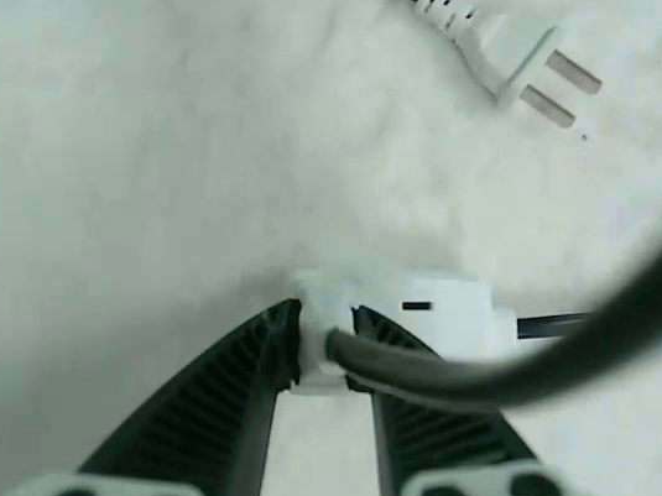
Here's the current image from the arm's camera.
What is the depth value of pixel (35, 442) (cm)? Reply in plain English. Pixel (35, 442) is at a depth of 14.4 cm.
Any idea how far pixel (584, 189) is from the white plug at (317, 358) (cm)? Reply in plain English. The vector from pixel (584, 189) to the white plug at (317, 358) has a length of 8.3 cm.
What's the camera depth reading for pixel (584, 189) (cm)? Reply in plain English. The distance from the camera to pixel (584, 189) is 14.5 cm.
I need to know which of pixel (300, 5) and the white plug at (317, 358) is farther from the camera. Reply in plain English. Ranking pixel (300, 5) and the white plug at (317, 358) by depth, the farther comes out as pixel (300, 5).
